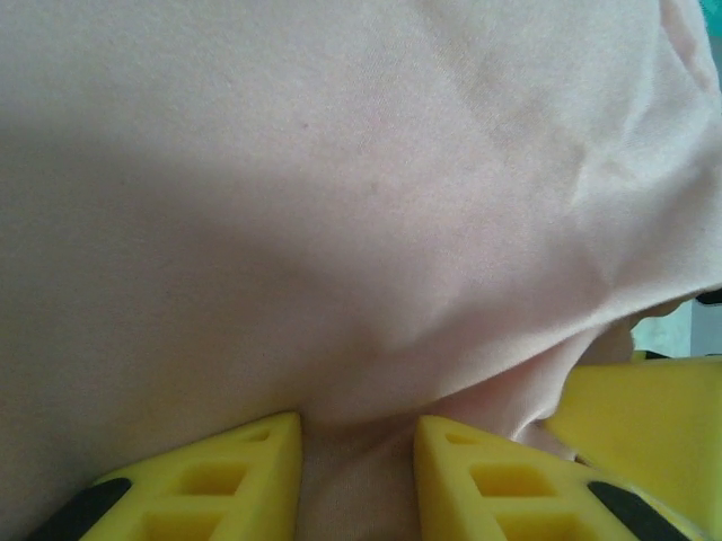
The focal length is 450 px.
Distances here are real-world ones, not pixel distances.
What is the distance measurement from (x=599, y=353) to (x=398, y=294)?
0.082 m

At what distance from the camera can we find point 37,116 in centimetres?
6.3

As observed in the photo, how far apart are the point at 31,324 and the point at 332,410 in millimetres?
55

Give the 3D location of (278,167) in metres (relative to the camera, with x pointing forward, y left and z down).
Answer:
(0.078, 0.013, -0.019)

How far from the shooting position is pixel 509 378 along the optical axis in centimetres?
11.3

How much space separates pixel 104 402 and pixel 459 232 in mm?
79

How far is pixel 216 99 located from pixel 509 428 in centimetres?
9.6

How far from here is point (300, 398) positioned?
0.294 feet

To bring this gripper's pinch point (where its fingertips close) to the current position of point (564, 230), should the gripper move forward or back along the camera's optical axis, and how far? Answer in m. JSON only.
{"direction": "forward", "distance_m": 0.026}

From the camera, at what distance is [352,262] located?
89 millimetres

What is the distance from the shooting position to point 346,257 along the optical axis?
0.291ft

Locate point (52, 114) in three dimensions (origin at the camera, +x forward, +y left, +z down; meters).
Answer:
(0.064, 0.044, -0.023)

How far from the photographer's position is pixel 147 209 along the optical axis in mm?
72

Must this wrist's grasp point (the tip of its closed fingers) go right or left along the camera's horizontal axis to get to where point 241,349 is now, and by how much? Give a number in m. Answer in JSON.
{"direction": "left", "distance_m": 0.021}

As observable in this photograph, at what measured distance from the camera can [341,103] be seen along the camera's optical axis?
0.084 meters

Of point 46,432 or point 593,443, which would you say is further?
point 593,443

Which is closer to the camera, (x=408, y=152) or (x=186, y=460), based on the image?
(x=186, y=460)

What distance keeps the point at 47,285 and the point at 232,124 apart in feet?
0.125

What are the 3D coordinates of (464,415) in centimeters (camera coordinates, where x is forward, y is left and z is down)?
(10.6, -2.7, 3.4)

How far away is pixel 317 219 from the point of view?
0.084 metres

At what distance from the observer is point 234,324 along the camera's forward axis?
8.0cm

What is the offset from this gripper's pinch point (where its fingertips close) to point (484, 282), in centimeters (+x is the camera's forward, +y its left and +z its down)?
(1.3, -3.1, -3.2)

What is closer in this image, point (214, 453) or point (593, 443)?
point (214, 453)

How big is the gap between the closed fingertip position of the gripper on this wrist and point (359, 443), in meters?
0.002

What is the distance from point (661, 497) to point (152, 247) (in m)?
0.107
